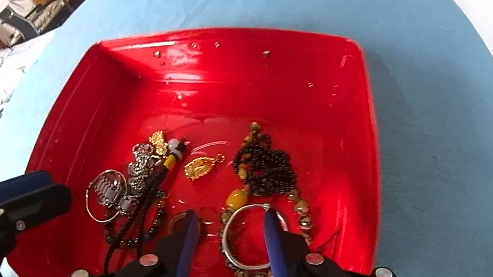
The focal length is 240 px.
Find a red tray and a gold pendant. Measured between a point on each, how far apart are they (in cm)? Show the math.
Red tray: pixel (368, 162), depth ≈ 11.2 cm
Gold pendant: pixel (200, 168), depth ≈ 18.4 cm
Offset across the image ≈ 9.9 cm
Depth offset = 18.4 - 11.2 = 7.2 cm
Distance = √(offset across the image² + depth offset²) = √(9.9² + 7.2²) = 12.2 cm
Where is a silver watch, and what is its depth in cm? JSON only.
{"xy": [112, 190], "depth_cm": 17.5}
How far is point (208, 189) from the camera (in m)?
0.182
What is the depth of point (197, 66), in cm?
20.7
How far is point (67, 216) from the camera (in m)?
0.185
